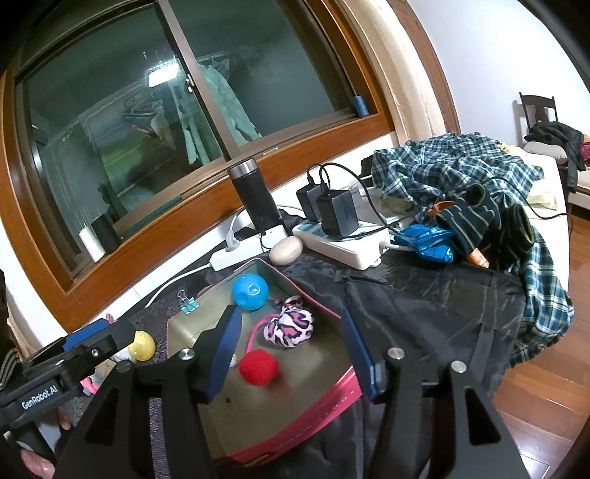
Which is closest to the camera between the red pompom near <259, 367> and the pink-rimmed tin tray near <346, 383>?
pink-rimmed tin tray
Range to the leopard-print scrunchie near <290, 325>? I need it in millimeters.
224
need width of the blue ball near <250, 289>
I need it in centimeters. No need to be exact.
5
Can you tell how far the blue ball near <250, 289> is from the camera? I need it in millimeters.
302
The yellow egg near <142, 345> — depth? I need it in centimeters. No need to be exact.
29
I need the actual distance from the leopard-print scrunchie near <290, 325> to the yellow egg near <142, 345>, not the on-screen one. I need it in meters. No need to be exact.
0.27
